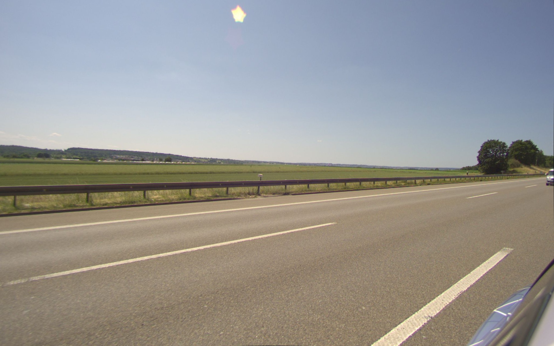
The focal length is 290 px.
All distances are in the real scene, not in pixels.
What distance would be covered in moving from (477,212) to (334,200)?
558cm

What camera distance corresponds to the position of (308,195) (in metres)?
16.2

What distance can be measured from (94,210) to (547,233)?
13155 millimetres

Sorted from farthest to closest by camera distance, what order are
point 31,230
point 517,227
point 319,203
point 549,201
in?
point 549,201, point 319,203, point 517,227, point 31,230

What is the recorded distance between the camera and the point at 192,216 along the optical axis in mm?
9010

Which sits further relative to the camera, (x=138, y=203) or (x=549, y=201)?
(x=549, y=201)

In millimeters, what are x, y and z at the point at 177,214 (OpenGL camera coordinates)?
(-3140, -1409, -9402)

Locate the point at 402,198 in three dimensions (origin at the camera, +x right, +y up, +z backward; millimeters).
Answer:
(6701, -1453, -14868)

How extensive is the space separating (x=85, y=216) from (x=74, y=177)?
49180 mm

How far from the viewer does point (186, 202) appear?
12.2 m

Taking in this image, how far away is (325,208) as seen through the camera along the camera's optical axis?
10.8 meters

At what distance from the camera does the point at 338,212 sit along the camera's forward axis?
33.3 feet

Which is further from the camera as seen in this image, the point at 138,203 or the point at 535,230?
the point at 138,203

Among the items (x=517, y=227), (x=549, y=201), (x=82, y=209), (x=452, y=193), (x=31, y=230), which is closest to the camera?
(x=31, y=230)

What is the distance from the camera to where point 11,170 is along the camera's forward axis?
53873mm

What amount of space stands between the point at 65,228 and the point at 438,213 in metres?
11.1

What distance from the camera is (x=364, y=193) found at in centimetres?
1787

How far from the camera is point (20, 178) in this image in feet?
139

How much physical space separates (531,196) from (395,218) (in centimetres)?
1391

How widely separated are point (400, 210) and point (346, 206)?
201cm

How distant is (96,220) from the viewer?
8.11 m

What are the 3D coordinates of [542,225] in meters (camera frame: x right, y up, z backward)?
(7.47, -1.47, -7.94)

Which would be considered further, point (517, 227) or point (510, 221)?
point (510, 221)
